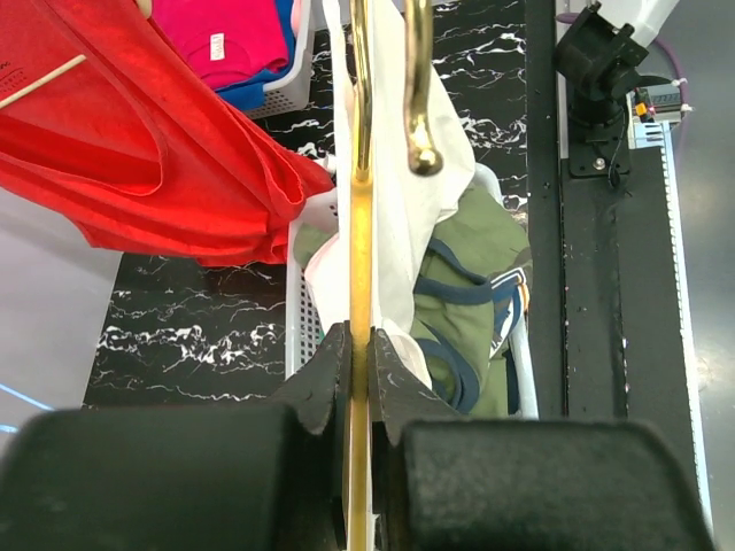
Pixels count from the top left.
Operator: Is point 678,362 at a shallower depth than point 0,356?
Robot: yes
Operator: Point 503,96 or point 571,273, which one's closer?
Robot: point 571,273
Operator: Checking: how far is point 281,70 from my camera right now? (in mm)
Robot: 703 millimeters
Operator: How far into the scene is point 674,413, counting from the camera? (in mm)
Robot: 467 millimeters
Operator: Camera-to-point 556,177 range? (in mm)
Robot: 597 millimeters
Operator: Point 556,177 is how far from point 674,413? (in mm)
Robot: 316 millimeters
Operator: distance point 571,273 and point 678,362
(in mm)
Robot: 146 millimeters
